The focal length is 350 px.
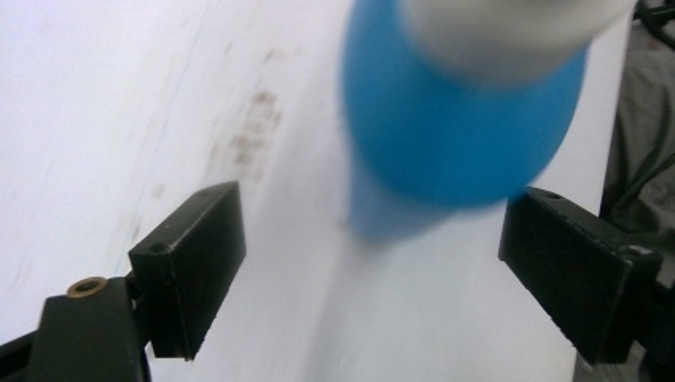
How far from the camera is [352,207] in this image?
228mm

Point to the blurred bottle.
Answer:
(454,120)

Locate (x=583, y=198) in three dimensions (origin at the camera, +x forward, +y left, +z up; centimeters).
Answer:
(22.7, -16.3, -0.5)

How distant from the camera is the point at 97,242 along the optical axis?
0.227 m

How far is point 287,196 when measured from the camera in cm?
23.0

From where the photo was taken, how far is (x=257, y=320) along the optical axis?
0.713ft

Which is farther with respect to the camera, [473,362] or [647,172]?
[647,172]

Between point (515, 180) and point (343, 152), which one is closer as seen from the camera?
point (515, 180)

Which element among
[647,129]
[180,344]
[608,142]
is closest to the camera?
[180,344]

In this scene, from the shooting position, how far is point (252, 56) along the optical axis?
0.245m

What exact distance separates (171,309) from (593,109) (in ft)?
0.915

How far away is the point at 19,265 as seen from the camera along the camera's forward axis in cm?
22.6

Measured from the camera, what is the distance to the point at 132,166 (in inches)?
9.23

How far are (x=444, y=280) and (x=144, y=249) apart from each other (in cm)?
19.0

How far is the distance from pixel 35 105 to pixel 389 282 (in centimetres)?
27.4

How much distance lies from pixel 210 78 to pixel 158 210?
3.87 inches

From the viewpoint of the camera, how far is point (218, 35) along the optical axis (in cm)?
24.8

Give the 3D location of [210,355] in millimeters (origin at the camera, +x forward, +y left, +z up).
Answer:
(214, 79, -103)
